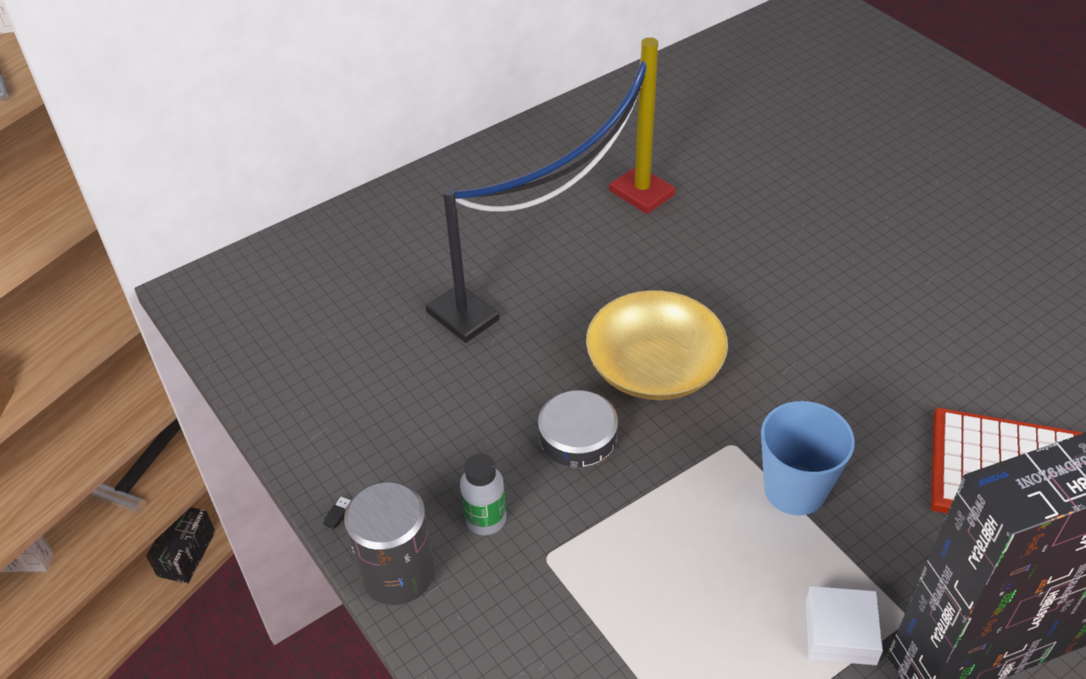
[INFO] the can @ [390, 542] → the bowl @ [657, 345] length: 0.4 meters
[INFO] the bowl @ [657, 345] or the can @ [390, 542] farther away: the bowl
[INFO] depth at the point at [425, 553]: 1.1 meters
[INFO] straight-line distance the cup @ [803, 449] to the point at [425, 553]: 0.4 meters
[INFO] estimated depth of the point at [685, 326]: 1.3 meters
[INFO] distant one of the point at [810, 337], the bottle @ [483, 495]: the point at [810, 337]
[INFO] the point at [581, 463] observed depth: 1.2 meters
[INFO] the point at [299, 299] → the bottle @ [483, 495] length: 0.4 meters
